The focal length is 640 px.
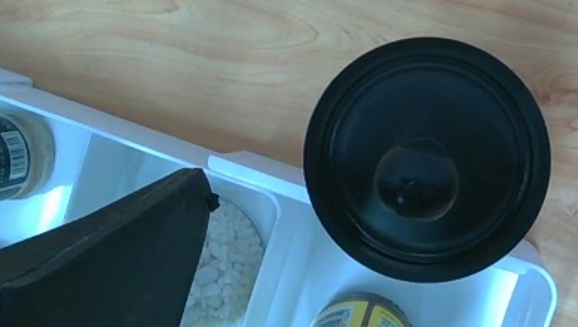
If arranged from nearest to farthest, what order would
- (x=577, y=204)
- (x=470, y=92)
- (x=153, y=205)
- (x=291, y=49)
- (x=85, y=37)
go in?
(x=153, y=205), (x=470, y=92), (x=577, y=204), (x=291, y=49), (x=85, y=37)

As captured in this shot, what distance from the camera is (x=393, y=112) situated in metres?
0.154

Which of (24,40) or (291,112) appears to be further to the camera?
(24,40)

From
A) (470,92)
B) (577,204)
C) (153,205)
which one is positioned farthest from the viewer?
(577,204)

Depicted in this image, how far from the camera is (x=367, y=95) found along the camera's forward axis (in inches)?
6.16

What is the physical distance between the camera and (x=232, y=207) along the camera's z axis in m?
0.279

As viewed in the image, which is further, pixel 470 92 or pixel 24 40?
pixel 24 40

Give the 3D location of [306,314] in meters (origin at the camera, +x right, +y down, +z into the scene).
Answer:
(0.009, 0.064, 0.283)

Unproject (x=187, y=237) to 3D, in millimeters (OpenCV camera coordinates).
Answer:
(-20, 15, 146)

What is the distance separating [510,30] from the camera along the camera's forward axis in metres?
0.247

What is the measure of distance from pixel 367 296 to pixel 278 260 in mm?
41

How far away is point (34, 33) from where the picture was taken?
0.302 metres

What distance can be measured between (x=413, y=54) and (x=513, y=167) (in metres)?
0.037

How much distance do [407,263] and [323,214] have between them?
0.025m

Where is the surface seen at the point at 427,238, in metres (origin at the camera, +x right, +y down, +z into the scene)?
(0.035, 0.019, 0.158)

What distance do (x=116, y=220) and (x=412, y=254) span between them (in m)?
0.075

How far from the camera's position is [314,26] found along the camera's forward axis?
268 millimetres

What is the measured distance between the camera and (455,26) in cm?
25.3

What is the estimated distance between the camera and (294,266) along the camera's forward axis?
11.06 inches

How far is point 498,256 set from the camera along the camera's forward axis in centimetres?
15.5

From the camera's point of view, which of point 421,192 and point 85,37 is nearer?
point 421,192

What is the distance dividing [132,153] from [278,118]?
0.211ft
